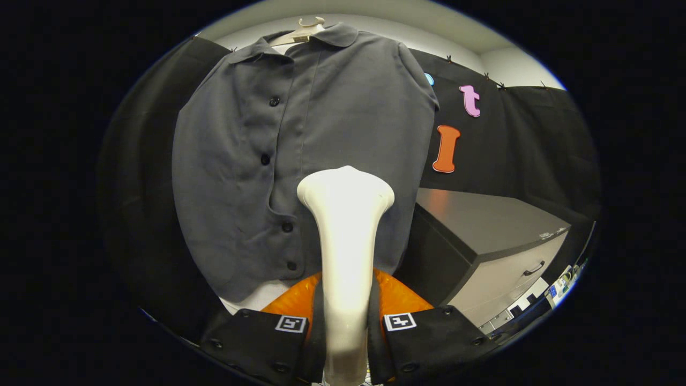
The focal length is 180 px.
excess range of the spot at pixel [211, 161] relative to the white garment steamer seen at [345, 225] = 88 mm
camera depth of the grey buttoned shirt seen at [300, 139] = 225 mm
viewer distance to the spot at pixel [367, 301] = 95 mm
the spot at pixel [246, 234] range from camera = 242 mm
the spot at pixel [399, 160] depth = 227 mm
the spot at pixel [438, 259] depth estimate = 190 mm
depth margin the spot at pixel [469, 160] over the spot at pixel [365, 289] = 832 mm
